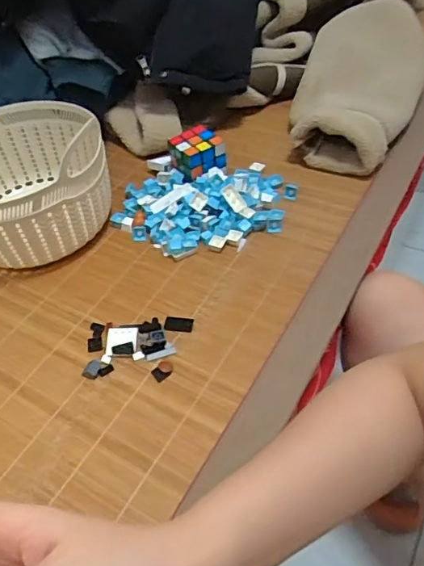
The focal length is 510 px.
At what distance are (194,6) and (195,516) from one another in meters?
0.777

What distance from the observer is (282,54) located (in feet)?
2.921

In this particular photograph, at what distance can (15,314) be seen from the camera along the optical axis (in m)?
0.595

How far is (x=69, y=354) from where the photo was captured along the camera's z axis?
553mm

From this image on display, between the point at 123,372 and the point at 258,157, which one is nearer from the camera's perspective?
the point at 123,372

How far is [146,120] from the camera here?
78.9cm

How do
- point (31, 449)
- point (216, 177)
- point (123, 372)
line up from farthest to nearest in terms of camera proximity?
point (216, 177)
point (123, 372)
point (31, 449)

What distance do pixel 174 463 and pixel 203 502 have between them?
0.642 ft

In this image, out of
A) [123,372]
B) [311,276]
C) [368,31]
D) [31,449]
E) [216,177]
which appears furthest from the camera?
[368,31]

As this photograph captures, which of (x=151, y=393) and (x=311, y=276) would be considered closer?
(x=151, y=393)

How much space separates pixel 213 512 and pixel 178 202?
483 mm

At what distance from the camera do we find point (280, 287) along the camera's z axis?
1.960 feet

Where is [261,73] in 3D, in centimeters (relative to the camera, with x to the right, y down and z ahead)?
(8.4, -36.0, 86.5)

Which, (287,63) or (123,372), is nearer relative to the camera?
(123,372)

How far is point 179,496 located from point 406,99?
67.5 cm

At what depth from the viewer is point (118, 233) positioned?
680mm

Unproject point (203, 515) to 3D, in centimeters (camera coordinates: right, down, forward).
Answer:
(-0.5, 12.0, 26.5)

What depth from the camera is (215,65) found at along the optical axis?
0.806 meters

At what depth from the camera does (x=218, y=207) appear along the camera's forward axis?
0.686m

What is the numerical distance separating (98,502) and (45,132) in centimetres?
52.0

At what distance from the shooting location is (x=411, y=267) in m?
1.271

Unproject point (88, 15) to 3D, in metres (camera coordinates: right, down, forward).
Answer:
(-0.175, -0.378, 0.704)

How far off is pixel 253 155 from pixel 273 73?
0.186 m
